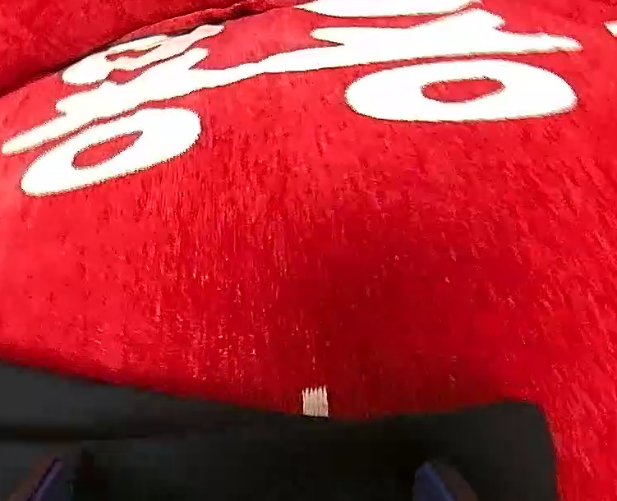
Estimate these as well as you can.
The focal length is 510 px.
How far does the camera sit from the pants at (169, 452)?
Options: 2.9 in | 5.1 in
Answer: 5.1 in
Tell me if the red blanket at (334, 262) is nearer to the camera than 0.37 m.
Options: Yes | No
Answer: Yes
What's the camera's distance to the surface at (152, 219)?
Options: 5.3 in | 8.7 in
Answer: 8.7 in
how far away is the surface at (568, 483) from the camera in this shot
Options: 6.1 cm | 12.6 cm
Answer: 12.6 cm
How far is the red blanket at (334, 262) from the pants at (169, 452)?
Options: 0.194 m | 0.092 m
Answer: 0.092 m
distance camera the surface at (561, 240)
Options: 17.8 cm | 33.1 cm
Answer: 17.8 cm
